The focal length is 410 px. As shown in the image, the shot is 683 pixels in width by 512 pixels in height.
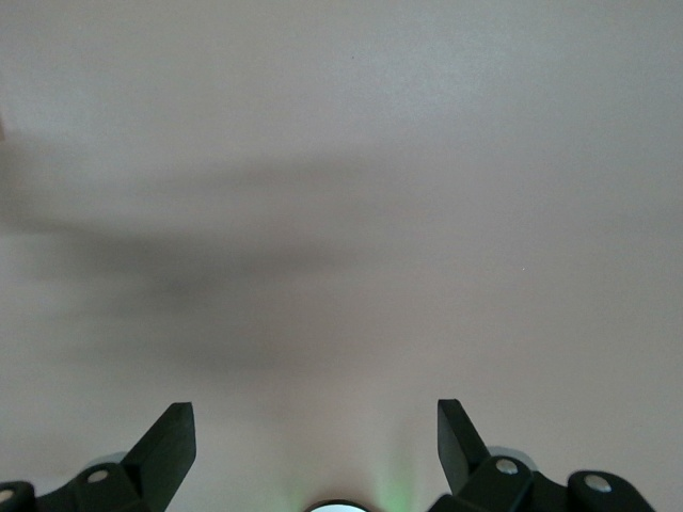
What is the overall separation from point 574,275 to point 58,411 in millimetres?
786

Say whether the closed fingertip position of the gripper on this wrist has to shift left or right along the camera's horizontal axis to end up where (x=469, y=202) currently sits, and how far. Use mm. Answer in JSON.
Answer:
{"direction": "right", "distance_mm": 166}

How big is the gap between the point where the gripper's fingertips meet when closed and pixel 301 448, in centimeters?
54.3

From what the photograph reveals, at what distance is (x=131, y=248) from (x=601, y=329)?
0.647m

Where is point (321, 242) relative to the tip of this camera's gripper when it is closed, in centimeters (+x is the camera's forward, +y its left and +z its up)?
(37.2, 1.8, 7.9)

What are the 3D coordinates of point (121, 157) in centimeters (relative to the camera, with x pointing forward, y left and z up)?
(50.8, 27.6, 12.4)

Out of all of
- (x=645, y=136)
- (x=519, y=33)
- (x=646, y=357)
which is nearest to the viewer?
(x=519, y=33)

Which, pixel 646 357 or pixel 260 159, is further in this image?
pixel 646 357

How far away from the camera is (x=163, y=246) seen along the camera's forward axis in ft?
1.784

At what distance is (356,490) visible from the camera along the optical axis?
672mm

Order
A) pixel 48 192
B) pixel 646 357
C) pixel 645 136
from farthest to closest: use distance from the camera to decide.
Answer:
pixel 646 357, pixel 48 192, pixel 645 136

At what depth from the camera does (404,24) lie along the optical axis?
45.2 cm

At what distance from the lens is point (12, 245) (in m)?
0.549

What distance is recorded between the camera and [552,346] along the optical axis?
22.66 inches

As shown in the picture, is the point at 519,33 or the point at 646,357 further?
the point at 646,357

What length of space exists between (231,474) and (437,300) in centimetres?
44.3

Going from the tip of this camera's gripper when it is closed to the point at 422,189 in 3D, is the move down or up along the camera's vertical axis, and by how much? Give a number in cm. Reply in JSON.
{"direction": "up", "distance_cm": 14.4}

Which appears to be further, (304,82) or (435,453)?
(435,453)

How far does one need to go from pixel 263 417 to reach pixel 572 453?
0.482 m

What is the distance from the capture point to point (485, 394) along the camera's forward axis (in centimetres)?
60.5

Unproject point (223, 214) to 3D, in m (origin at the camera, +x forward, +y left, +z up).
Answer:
(0.528, 0.154, 0.055)

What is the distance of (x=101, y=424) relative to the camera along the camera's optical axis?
0.643 m

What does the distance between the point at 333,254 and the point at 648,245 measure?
15.94 inches

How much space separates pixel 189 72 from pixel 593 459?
0.793 metres

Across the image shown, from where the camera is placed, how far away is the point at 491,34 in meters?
0.453

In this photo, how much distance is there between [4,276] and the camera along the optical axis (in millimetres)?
564

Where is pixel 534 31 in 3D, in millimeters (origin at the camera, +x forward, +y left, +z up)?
(450, -209, 249)
